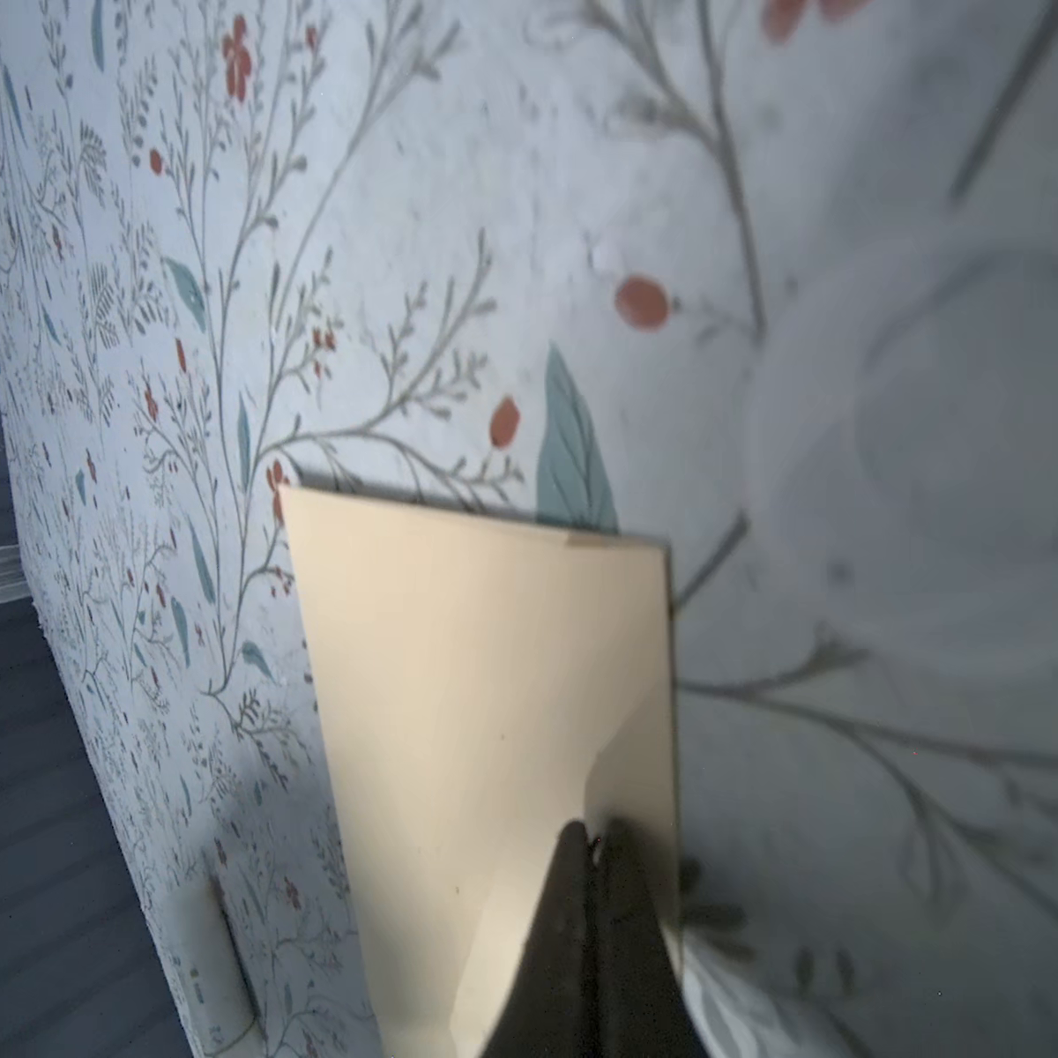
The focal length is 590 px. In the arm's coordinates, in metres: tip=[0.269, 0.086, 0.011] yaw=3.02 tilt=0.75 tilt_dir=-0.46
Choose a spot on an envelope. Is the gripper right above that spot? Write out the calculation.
Envelope: at (484, 633)
Where the gripper would land: (605, 841)
Error right in the image: about -0.026 m
Error up in the image: about 0.027 m
Image right, in the arm's axes = (cos(yaw), sin(yaw)) = (cos(3.02), sin(3.02)) = (-0.993, 0.121)
Image up, in the arm's axes = (-sin(yaw), cos(yaw)) = (-0.121, -0.993)
Move = error right * image right + error up * image up = -0.026 * (-0.993, 0.121) + 0.027 * (-0.121, -0.993) = (0.023, -0.030) m
New position = tip + move = (0.269, 0.086) + (0.023, -0.030) = (0.292, 0.056) m
Distance to move = sqrt(0.023^2 + (-0.030)^2) = 0.038 m
Lined up (within 0.02 m)? 0.038 >= 0.02, so no
